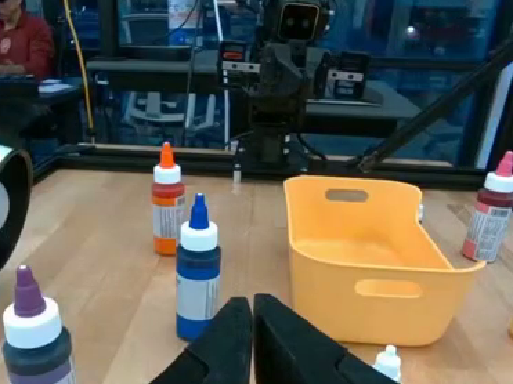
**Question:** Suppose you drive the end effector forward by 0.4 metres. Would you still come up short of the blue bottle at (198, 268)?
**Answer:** No

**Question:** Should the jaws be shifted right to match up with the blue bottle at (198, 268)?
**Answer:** No

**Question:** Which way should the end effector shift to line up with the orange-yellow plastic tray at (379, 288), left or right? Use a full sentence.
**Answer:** The orange-yellow plastic tray at (379, 288) lies to the gripper's right.

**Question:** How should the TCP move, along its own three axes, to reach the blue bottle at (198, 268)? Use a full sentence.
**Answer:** Shift 0.022 metres to the left, 0.079 metres down and 0.205 metres forward.

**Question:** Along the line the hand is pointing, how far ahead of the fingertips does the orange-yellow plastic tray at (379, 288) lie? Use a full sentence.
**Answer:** The approach-axis offset between the TCP and the orange-yellow plastic tray at (379, 288) is 0.211 metres.

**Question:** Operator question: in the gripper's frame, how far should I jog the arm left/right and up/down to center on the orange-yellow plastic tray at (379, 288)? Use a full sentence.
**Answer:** It's 0.116 metres to the right and 0.098 metres down in the gripper's frame.

